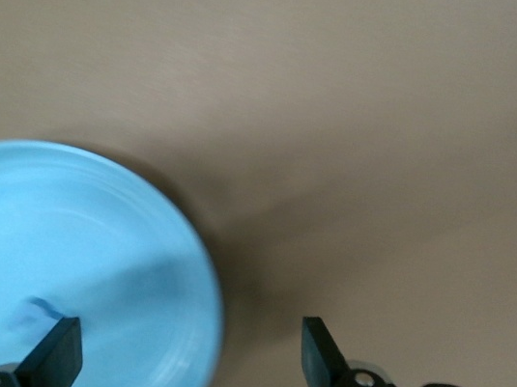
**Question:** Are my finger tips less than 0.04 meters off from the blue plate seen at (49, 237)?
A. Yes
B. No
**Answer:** B.

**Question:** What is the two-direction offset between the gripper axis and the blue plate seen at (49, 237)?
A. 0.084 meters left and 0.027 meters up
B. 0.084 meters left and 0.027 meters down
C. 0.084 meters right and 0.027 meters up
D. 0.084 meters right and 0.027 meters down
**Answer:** A.

